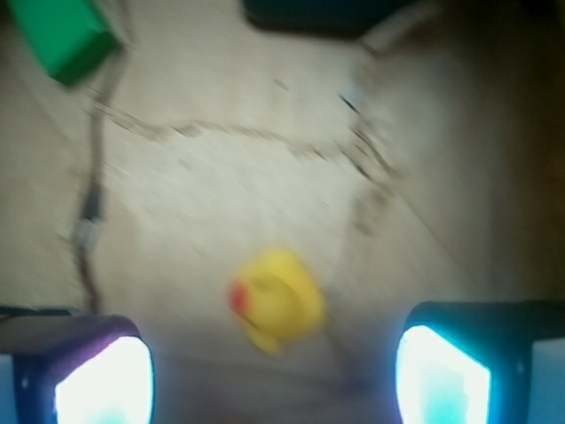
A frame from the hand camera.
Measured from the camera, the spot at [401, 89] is 13 centimetres away.
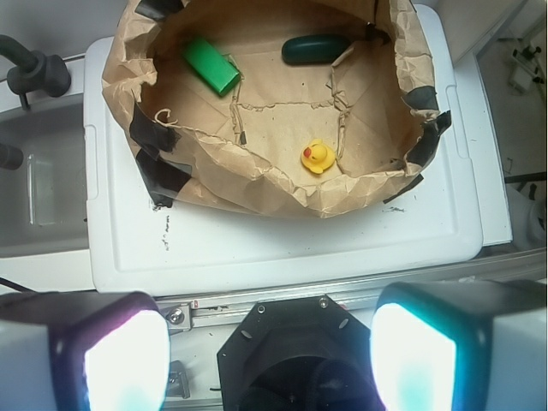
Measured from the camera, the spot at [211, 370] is 28 centimetres away.
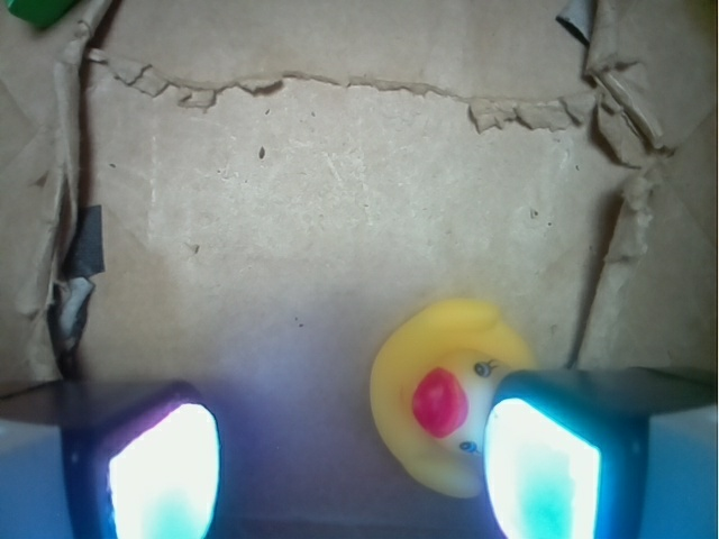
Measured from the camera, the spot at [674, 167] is 7 centimetres away.
